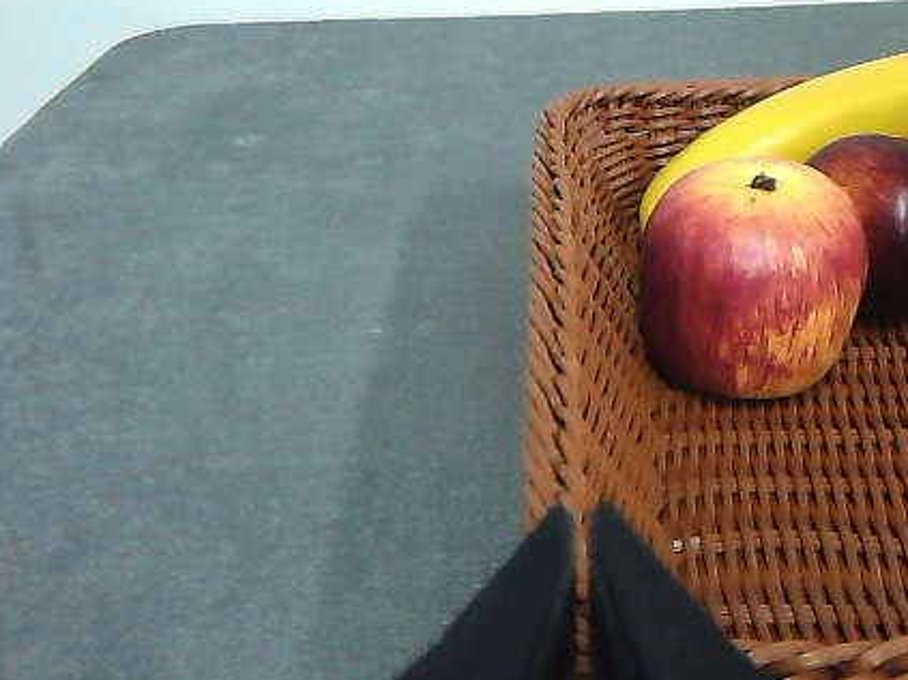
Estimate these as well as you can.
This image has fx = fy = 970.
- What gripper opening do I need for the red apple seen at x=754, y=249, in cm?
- 6.7 cm
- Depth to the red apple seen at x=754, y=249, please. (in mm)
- 277 mm
